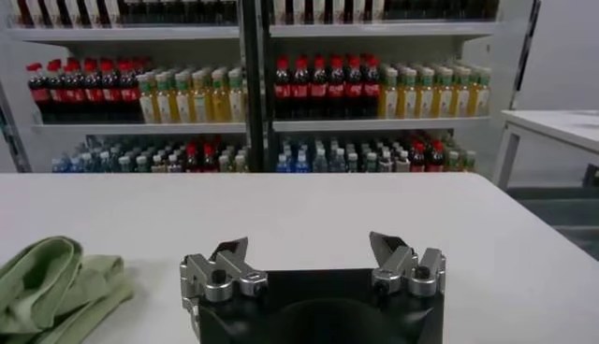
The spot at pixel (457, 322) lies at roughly 271 mm from the camera.
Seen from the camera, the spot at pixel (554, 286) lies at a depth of 308 mm.
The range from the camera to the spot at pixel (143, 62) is 1349 mm.
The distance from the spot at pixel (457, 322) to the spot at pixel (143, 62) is 1499 mm.
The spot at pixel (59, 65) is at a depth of 1247 mm.
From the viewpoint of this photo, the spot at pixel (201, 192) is 513 mm away.
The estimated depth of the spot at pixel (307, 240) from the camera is 388 mm.
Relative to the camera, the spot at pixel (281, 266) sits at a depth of 344 mm.
